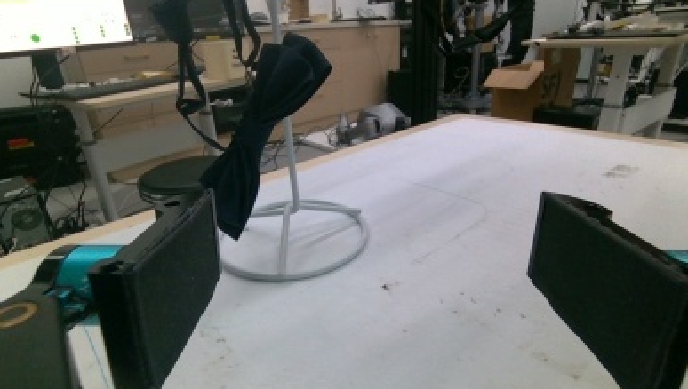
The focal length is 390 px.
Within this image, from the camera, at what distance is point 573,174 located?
1.461ft

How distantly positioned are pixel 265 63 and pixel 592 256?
0.599 ft

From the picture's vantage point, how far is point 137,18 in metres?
1.584

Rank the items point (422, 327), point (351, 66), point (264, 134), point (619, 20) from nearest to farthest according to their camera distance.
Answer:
1. point (264, 134)
2. point (422, 327)
3. point (619, 20)
4. point (351, 66)

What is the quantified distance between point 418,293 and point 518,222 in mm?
140

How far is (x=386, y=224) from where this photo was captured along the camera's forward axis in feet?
1.175

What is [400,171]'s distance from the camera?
48.5 cm

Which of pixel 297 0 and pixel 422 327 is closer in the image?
pixel 422 327

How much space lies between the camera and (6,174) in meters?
2.110

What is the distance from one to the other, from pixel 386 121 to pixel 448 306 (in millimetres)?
2365

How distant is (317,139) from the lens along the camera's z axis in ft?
9.367

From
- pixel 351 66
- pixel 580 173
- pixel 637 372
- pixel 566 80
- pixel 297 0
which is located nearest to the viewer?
pixel 637 372

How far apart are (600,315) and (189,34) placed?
0.218m

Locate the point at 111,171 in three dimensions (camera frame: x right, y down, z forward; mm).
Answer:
(-1022, -102, 1664)

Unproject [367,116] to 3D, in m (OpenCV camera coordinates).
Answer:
(0.153, -0.523, 2.584)

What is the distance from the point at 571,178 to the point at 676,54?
245.1cm

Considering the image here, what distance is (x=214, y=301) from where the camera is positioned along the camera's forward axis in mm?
269

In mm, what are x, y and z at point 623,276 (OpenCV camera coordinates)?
(45, 13, 63)

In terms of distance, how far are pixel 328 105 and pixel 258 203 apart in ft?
9.041

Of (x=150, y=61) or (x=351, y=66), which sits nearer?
(x=150, y=61)

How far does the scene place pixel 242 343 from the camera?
231 millimetres

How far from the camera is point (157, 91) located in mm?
1352

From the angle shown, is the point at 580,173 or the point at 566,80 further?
the point at 566,80
